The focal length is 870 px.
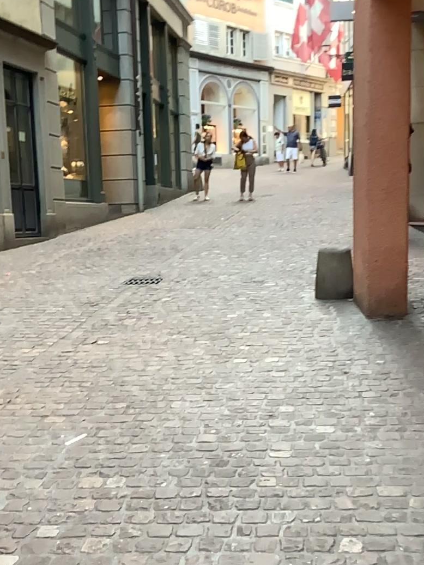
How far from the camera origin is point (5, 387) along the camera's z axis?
4.73 meters

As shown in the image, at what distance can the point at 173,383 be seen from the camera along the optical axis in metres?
4.70

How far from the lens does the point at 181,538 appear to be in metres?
2.86

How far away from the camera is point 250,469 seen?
3442mm

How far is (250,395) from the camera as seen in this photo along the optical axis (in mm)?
4428

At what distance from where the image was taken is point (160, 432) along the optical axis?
3.93 meters

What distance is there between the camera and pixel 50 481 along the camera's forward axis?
11.2 feet

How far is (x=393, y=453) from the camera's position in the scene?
139 inches
